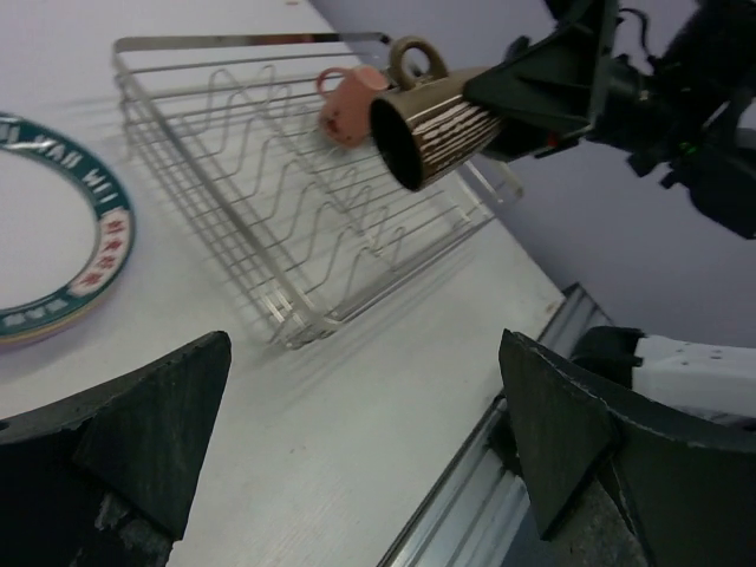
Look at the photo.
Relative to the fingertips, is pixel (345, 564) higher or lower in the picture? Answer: lower
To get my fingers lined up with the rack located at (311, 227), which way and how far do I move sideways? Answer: left: 8 centimeters
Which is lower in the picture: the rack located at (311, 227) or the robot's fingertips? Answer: the robot's fingertips
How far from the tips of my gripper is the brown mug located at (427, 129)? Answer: roughly 18 centimeters
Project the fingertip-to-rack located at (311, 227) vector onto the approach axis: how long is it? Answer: roughly 33 centimeters
